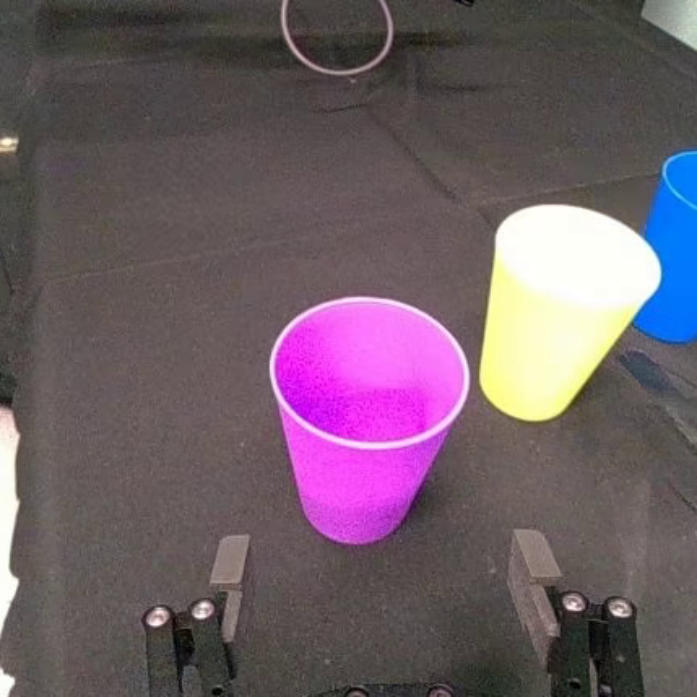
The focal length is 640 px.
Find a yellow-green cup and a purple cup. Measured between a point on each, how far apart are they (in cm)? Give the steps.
Yellow-green cup: pixel (574, 273), depth ≈ 25.8 cm
Purple cup: pixel (369, 374), depth ≈ 24.7 cm
Offset across the image ≈ 9.3 cm
Depth offset = 25.8 − 24.7 = 1.1 cm
Distance = √(offset across the image² + depth offset²) = √(9.3² + 1.1²) = 9.4 cm
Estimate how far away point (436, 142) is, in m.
0.467
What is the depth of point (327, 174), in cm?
42.8
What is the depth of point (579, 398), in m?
0.307
